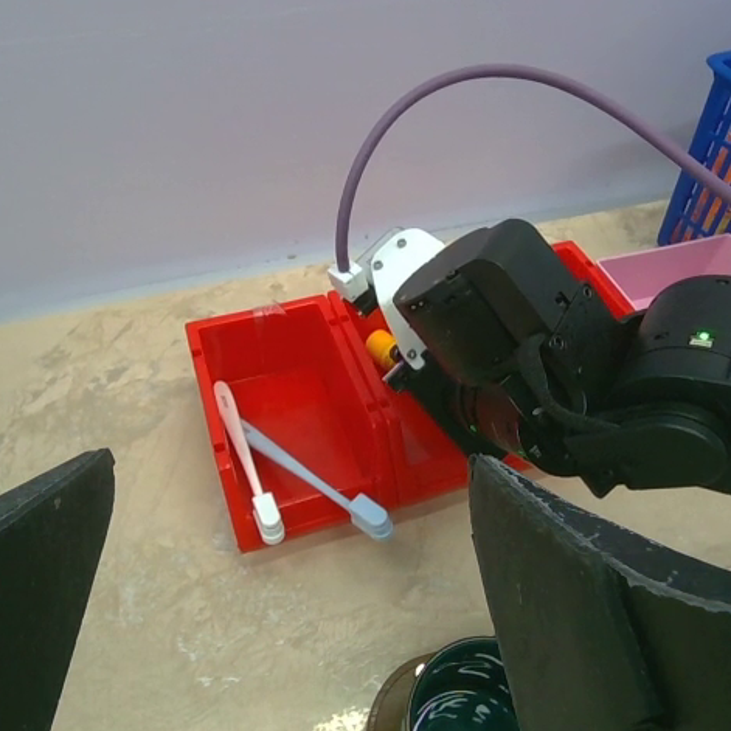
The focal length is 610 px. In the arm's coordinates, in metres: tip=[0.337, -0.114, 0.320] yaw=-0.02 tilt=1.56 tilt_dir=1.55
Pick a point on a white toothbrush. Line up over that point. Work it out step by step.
White toothbrush: at (266, 508)
Spot straight below the gripper: (311, 727)
Offset right in the picture ≈ -0.029 m
Offset up in the picture ≈ 0.115 m
Picture right, in the arm's axes = (cos(yaw), sin(yaw)) = (cos(-0.02), sin(-0.02)) = (1.000, -0.020)
Picture up, in the arm's axes = (-sin(yaw), cos(yaw)) = (0.020, 1.000)
Move = offset right × picture right + offset up × picture up = -0.029 × (1.000, -0.020) + 0.115 × (0.020, 1.000) = (-0.027, 0.116) m
Target = tip + move = (0.337, -0.114) + (-0.027, 0.116) = (0.310, 0.002) m
Distance to move = √((-0.027)² + 0.116²) = 0.119 m
Lined up to begin with (within 0.02 m)? 0.119 ≥ 0.02, so no
